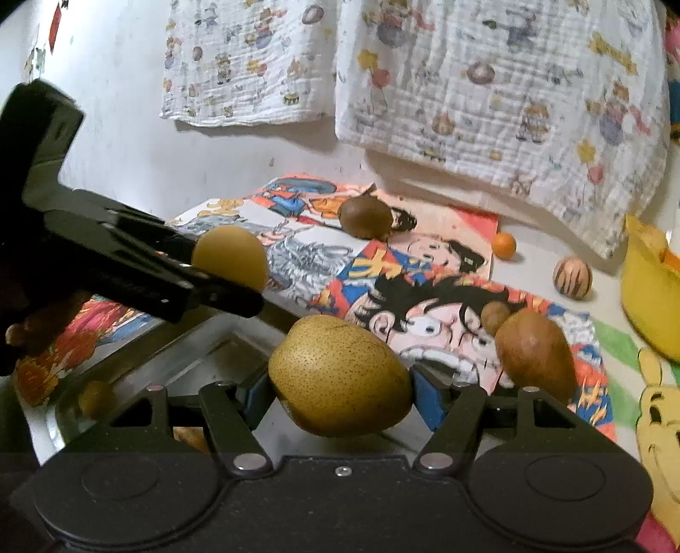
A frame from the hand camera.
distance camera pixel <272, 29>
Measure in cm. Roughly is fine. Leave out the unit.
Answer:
40
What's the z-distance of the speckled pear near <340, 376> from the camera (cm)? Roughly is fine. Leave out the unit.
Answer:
11
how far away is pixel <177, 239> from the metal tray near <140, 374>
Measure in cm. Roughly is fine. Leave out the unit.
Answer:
10
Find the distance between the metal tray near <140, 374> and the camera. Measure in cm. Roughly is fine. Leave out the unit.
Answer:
19
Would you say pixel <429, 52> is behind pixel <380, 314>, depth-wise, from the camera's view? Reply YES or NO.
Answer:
YES
